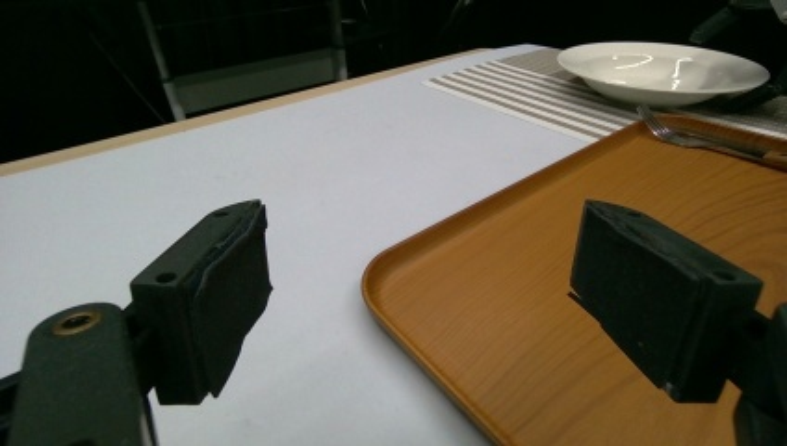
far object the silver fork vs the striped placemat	The striped placemat.
